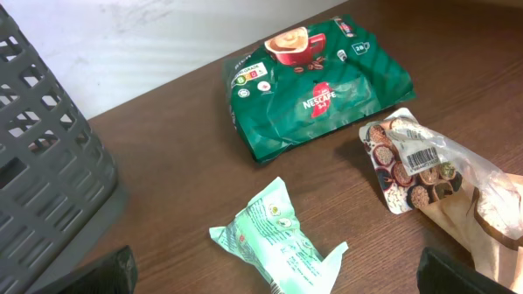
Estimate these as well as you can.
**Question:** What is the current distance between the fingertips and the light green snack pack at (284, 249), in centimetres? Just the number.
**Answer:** 12.3

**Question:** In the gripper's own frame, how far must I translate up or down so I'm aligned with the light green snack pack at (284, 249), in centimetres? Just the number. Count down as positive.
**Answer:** 8.1

